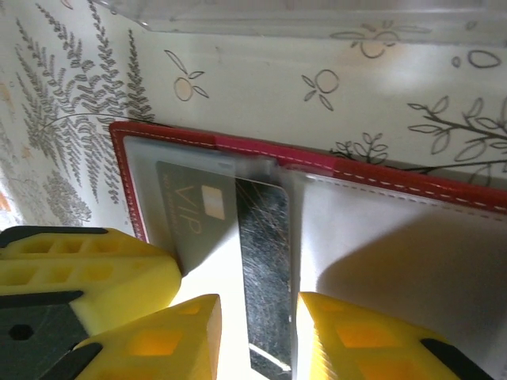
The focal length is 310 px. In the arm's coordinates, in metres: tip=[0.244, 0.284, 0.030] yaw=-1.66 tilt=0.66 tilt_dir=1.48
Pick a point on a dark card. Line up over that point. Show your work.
Dark card: pixel (265, 261)
Going straight down, the gripper lands at: (284, 282)
Offset right in the picture ~ -0.008 m
Offset up in the picture ~ 0.006 m
Picture right, in the arm's axes = (cos(yaw), sin(yaw)) = (cos(-1.66), sin(-1.66)) = (-0.089, -0.996)
Picture up, in the arm's axes = (-sin(yaw), cos(yaw)) = (0.996, -0.089)
Move = offset right * picture right + offset up * picture up = -0.008 * (-0.089, -0.996) + 0.006 * (0.996, -0.089) = (0.007, 0.007) m
New position = tip + move = (0.244, 0.284) + (0.007, 0.007) = (0.251, 0.291) m
Length of the move = sqrt(0.007**2 + 0.007**2) = 0.010 m
Lined up to begin with (within 0.02 m)? 0.010 < 0.02, so yes
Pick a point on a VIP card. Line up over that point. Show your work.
VIP card: pixel (190, 210)
Going straight down, the gripper lands at: (284, 282)
Offset right in the picture ~ -0.041 m
Offset up in the picture ~ 0.016 m
Picture right, in the arm's axes = (cos(yaw), sin(yaw)) = (cos(-1.66), sin(-1.66)) = (-0.089, -0.996)
Picture up, in the arm's axes = (-sin(yaw), cos(yaw)) = (0.996, -0.089)
Move = offset right * picture right + offset up * picture up = -0.041 * (-0.089, -0.996) + 0.016 * (0.996, -0.089) = (0.020, 0.039) m
New position = tip + move = (0.244, 0.284) + (0.020, 0.039) = (0.264, 0.323) m
Length of the move = sqrt(0.020**2 + 0.039**2) = 0.044 m
Lined up to begin with (within 0.02 m)? 0.044 >= 0.02, so no
